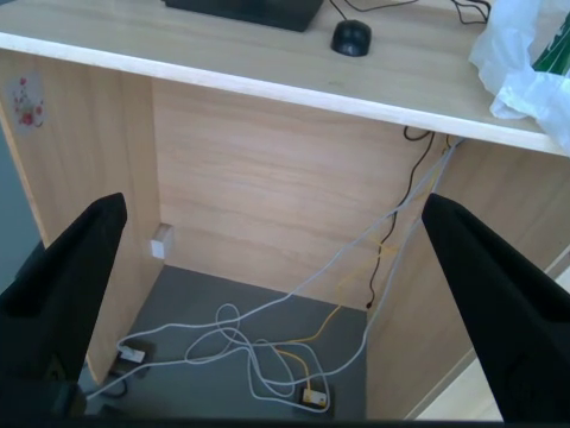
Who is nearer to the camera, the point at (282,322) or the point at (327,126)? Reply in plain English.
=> The point at (327,126) is closest.
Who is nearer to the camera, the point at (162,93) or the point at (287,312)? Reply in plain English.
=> The point at (162,93) is closest.
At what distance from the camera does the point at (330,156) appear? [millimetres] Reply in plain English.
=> The camera is 949 mm from the point at (330,156).
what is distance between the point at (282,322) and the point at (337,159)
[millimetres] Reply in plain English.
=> 553 mm or so.
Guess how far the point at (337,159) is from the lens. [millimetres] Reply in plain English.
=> Its depth is about 955 mm.
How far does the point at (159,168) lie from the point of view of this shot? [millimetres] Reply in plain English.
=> 1033 mm from the camera.
